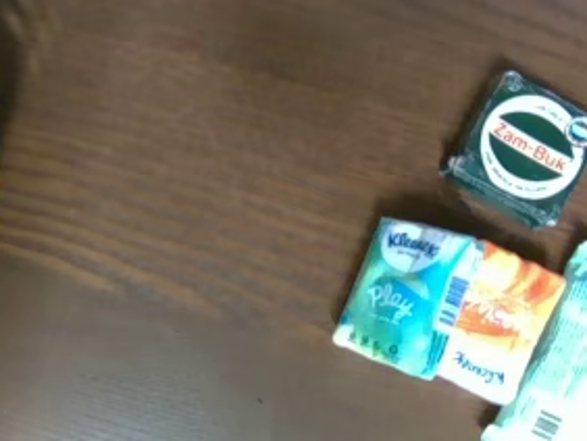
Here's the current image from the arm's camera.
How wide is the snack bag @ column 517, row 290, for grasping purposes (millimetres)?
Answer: approx. 43 mm
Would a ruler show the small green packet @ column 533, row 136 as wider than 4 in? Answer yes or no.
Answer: no
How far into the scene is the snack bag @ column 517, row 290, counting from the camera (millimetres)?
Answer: approx. 351 mm
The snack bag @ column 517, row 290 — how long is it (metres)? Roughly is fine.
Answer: approx. 0.07 m
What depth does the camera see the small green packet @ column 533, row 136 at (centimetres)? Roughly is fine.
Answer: approx. 36 cm
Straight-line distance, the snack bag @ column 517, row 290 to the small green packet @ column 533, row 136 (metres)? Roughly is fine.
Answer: approx. 0.08 m
